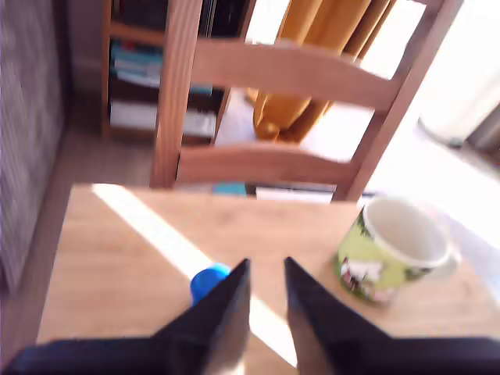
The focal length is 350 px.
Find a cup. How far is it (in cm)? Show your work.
Position in the image: (417, 248)
Edge pixels: (353, 294), (429, 218)
Size in the image = sqrt((429 - 353)**2 + (294 - 218)**2) = 107 px
True size ~ 10.3 cm
Depth = focal length * true size / size in the image = 350 * 10.3 / 107 = 33.7 cm
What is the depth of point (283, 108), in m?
1.317
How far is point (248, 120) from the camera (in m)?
1.585
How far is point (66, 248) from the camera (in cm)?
29.6
